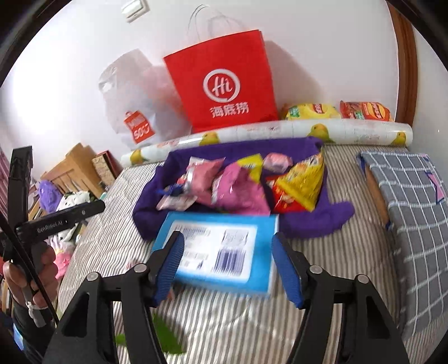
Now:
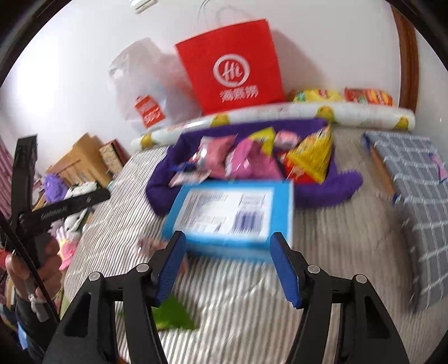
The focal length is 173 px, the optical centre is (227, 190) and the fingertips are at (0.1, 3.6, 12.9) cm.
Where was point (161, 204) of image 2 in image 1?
[149, 228]
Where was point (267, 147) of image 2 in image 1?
[255, 173]
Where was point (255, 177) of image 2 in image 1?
[241, 207]
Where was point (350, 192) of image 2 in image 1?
[340, 224]
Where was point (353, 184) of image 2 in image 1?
[344, 216]
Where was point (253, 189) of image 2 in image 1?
[237, 225]
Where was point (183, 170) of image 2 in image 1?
[170, 194]
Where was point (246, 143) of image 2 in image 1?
[233, 170]
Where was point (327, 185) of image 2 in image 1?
[316, 216]
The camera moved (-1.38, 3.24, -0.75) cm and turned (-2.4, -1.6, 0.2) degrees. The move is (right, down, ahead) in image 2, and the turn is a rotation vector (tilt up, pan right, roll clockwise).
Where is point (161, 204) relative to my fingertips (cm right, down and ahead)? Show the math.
Match in image 1: (149, 228)
Lens distortion: too large to triangulate
Estimated depth ≈ 29.1 cm
Right of the camera ≈ -11.7 cm
Down from the camera ≈ 2.5 cm
Offset = (right, down, depth) - fingertips = (-11.7, 2.5, 29.1) - (0.1, 3.6, 12.9) = (-11.8, -1.1, 16.2) cm
Is that point where the fingertips would close? no
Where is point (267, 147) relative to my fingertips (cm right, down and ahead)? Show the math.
Match in image 1: (255, 173)
Lens distortion: too large to triangulate
Estimated depth ≈ 26.1 cm
Right of the camera ≈ 6.2 cm
Down from the camera ≈ -6.8 cm
Offset = (right, down, depth) - fingertips = (6.2, -6.8, 26.1) - (0.1, 3.6, 12.9) = (6.1, -10.4, 13.2) cm
Is that point where the fingertips would close? no
